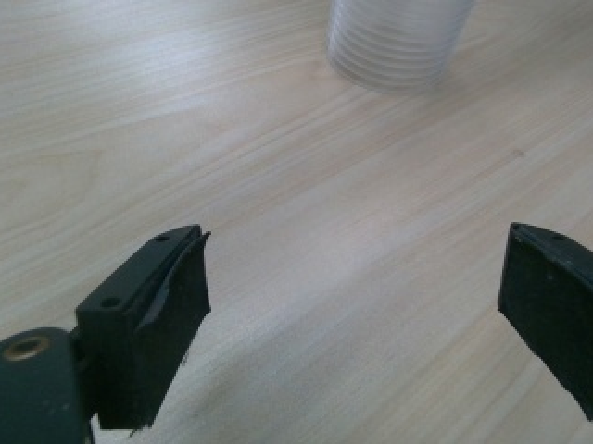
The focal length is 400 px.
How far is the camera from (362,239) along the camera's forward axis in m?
0.162

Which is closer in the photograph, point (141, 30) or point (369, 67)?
point (369, 67)

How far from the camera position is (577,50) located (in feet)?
0.868

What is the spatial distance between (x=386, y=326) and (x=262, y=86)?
0.449ft

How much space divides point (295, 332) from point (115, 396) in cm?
7.7

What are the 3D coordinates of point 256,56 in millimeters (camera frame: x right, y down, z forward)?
(-22, -92, 224)

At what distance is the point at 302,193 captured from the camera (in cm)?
17.2

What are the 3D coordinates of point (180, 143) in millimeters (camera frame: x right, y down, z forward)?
(-52, -35, 182)

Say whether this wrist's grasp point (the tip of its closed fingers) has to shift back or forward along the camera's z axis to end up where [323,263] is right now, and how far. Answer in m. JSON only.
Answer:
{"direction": "forward", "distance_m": 0.041}

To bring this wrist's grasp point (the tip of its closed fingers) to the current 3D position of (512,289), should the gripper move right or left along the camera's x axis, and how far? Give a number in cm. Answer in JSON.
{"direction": "right", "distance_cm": 3.5}

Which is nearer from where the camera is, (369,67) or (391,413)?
(391,413)

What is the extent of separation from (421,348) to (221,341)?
0.069 m

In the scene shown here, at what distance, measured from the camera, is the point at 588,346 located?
68mm

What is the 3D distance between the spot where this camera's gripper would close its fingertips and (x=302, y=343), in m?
0.043

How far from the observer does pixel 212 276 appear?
147 mm

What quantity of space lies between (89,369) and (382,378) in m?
0.094

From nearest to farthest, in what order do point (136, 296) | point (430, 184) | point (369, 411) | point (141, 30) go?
point (136, 296) → point (369, 411) → point (430, 184) → point (141, 30)

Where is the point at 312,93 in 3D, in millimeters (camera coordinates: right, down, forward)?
(8, -67, 210)

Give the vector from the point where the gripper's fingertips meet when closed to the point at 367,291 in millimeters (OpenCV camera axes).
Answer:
(12, 18, 36)

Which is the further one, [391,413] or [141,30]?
[141,30]

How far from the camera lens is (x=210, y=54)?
0.220m

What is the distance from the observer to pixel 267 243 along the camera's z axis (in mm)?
157

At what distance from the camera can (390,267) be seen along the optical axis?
0.156 metres

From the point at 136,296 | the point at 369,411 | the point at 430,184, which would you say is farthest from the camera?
the point at 430,184

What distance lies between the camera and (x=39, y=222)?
6.04 inches

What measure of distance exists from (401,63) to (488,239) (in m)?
0.099

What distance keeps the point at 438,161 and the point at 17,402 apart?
0.181m
